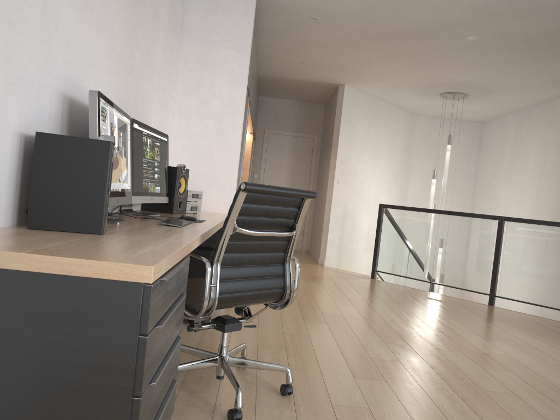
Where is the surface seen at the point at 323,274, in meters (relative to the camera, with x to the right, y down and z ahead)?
(0.57, 0.84, 6.37)

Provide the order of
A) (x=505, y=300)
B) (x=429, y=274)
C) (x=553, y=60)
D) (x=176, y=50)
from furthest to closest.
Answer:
(x=505, y=300)
(x=429, y=274)
(x=553, y=60)
(x=176, y=50)

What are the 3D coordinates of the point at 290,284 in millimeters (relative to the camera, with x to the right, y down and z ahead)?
(49, 361, 2343)

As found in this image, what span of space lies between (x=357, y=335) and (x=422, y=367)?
65cm

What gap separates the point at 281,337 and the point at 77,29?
2.23m

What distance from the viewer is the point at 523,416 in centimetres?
240

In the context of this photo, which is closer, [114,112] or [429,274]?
[114,112]

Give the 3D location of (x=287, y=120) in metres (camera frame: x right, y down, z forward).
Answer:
(0.13, -1.62, 8.73)

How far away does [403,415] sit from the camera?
226 cm

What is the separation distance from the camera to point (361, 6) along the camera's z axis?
4285 mm

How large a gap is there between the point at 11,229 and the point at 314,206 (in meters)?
7.31

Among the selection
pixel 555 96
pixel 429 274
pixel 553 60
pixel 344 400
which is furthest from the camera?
pixel 555 96

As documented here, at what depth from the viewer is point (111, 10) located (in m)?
2.38

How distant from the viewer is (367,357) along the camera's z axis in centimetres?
306

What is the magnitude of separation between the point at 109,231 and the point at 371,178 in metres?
6.47

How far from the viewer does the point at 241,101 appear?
13.6 ft

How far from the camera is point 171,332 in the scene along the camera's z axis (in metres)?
1.54

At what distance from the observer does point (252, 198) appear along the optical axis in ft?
6.68

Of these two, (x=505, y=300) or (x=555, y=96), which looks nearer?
(x=555, y=96)

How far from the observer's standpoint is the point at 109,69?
2.45m

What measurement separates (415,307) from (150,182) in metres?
3.07

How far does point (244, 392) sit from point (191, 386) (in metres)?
0.26

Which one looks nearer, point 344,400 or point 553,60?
point 344,400
